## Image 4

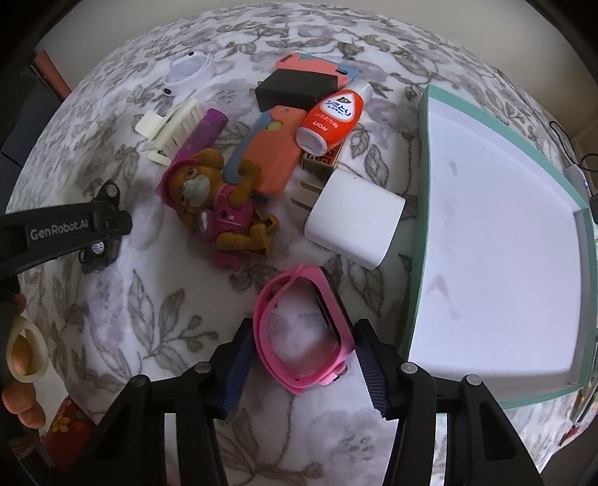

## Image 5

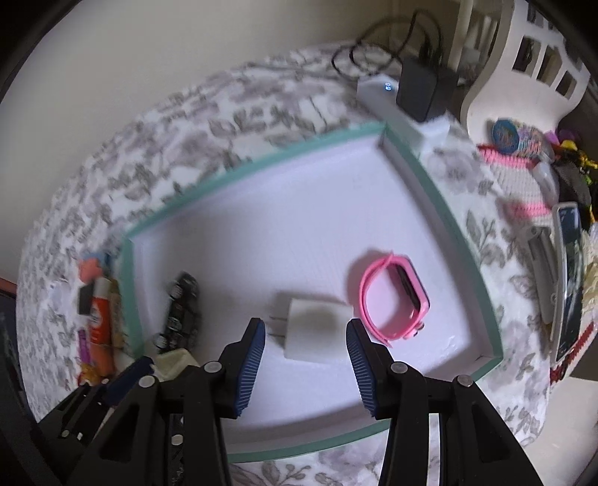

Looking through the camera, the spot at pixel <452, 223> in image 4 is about 13.3 centimetres away.
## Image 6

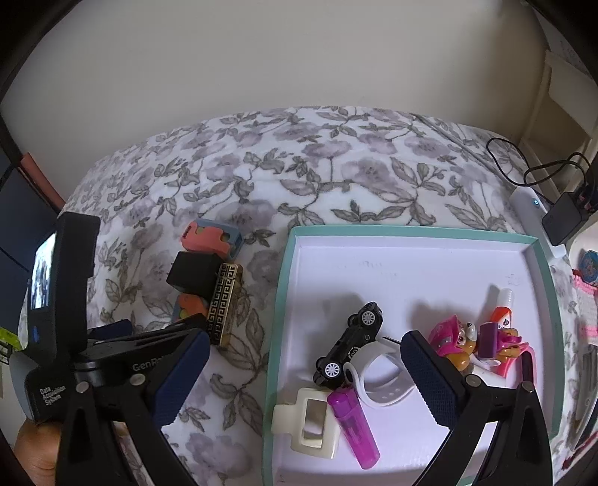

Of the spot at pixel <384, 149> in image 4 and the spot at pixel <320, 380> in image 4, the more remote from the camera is the spot at pixel <384, 149> in image 4.
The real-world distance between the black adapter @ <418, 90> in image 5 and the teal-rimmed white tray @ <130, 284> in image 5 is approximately 33.4 centimetres.
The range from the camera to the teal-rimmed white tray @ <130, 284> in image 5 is 18.5 centimetres.
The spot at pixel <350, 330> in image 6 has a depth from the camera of 16.7 centimetres.
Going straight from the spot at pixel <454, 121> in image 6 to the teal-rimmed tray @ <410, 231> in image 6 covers 38.7 centimetres.
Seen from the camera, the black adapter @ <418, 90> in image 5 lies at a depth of 14.6 centimetres.
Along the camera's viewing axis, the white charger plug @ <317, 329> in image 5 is 14.6 centimetres out.
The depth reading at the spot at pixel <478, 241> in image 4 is 13.0 centimetres.
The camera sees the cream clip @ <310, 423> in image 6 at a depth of 14.5 centimetres.
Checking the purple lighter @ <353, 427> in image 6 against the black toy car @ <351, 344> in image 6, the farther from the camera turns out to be the black toy car.
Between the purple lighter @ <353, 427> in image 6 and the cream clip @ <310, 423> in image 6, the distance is 4.0 centimetres.
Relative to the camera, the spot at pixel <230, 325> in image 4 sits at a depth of 12.6 centimetres.
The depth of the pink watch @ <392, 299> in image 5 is 16.9 centimetres.
